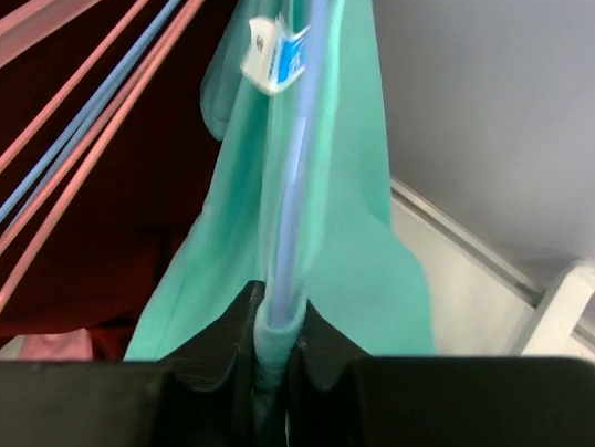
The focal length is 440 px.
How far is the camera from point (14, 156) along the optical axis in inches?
8.35

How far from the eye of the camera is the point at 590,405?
0.03 metres

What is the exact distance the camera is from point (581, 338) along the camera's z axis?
44.5 centimetres

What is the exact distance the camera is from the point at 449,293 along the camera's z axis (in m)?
0.44

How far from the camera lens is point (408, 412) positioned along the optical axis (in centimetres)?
3.1

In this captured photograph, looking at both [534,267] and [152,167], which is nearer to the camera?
[152,167]

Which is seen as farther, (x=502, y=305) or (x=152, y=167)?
(x=502, y=305)

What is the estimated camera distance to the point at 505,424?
3.0 centimetres

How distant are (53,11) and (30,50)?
2.1cm

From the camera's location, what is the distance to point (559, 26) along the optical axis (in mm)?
295

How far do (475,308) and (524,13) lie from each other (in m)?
0.26

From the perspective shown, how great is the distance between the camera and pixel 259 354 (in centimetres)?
10.0

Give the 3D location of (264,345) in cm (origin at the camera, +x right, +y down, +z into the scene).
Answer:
(-0.8, 2.8, 10.1)

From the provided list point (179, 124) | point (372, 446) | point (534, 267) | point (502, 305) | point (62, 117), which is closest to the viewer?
point (372, 446)

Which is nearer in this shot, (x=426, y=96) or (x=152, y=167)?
(x=152, y=167)

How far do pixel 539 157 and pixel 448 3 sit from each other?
151 millimetres

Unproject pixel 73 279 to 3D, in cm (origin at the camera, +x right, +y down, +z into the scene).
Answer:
(-17.0, 4.2, 31.9)

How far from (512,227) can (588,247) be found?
6.9cm

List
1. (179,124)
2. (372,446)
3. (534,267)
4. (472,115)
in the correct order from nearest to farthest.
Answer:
(372,446)
(179,124)
(472,115)
(534,267)

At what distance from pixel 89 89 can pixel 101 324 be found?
0.20 meters

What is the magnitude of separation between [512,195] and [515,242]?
71 mm

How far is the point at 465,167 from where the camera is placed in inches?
17.59

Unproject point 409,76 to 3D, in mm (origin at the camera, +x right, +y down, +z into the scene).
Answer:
(102, -134, 406)
